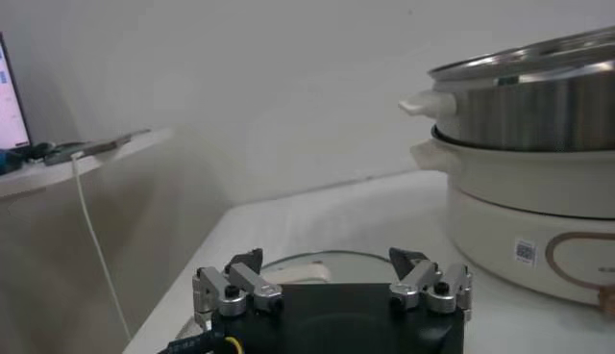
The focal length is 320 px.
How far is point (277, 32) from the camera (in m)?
0.636
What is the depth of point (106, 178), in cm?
74.7
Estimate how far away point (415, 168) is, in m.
0.710
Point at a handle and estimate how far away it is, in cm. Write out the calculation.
Position in the image: (430, 103)
Edges: (399, 104), (455, 104)
Size in pixels = 455 - 399 = 56 px
Actual size ≈ 5.9 cm
Distance = focal length × actual size / size in pixels = 320 × 5.9 / 56 = 33.7 cm
